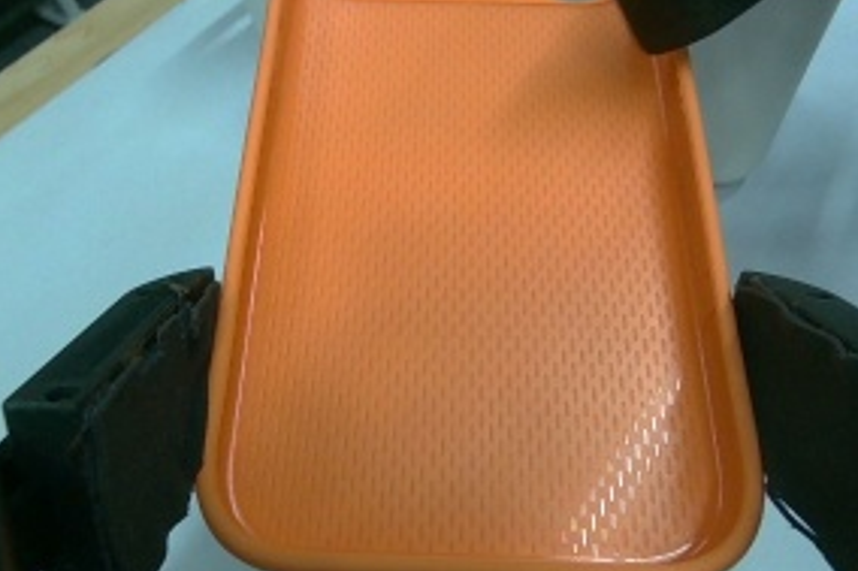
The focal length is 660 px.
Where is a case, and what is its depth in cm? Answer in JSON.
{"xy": [472, 273], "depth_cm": 10.2}
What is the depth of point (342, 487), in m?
0.090
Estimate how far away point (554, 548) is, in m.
0.086
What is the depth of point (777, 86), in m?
0.226
